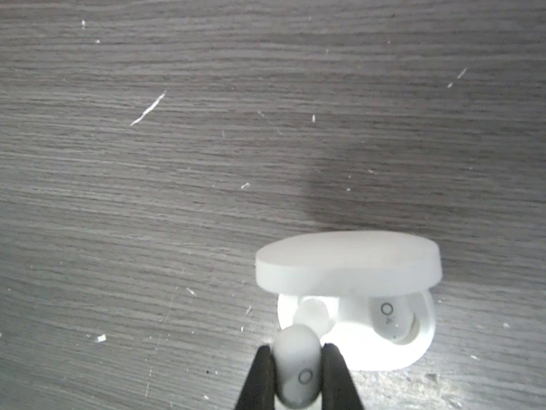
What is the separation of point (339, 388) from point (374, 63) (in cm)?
11.0

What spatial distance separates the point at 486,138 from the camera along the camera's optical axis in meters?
0.12

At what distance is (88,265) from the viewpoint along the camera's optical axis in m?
0.18

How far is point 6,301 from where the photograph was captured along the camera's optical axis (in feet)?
0.68

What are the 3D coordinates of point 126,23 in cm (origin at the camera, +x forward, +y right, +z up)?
(16.1, -7.2, 8.5)

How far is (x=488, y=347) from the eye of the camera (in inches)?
4.99

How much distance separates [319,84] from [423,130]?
4.7 cm

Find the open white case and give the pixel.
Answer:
(349, 267)

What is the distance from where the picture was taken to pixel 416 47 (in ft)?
0.40

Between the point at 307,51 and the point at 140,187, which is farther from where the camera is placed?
the point at 140,187

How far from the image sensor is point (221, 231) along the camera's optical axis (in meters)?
0.16

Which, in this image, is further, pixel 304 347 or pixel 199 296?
pixel 199 296

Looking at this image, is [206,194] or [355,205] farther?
[206,194]

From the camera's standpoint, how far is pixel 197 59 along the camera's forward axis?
0.497 ft

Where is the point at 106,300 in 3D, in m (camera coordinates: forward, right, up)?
(0.184, -0.087, -0.046)

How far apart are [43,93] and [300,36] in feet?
0.47

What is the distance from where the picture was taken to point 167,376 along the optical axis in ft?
0.58

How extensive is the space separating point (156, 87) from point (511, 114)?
15.6cm

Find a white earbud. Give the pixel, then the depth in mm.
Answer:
(298, 379), 83 mm
